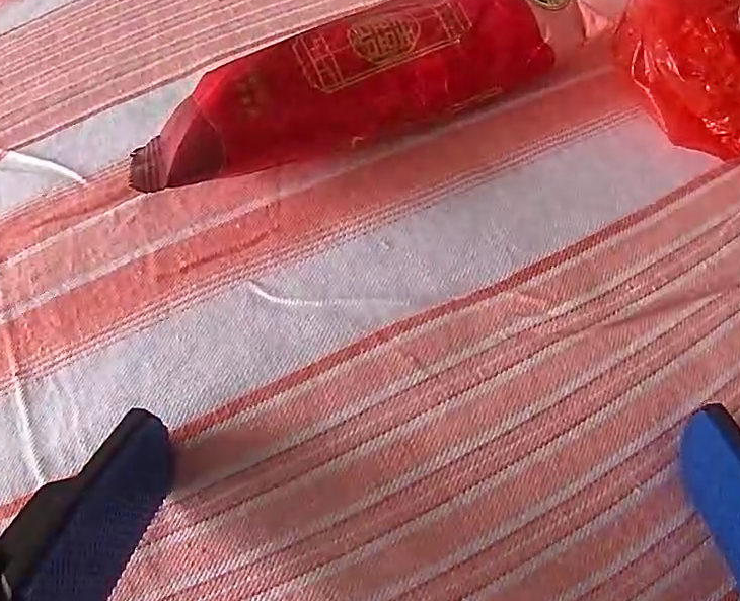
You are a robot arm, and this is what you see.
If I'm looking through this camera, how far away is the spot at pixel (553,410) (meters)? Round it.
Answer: Approximately 0.12 m.
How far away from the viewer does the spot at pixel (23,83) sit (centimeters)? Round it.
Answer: Approximately 18 cm.
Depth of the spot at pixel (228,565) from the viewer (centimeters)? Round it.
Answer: Approximately 10 cm.
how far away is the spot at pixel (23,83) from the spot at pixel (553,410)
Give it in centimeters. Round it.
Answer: Approximately 20 cm.
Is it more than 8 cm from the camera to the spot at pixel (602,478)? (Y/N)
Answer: Y.
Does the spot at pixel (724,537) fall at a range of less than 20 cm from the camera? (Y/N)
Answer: Y.
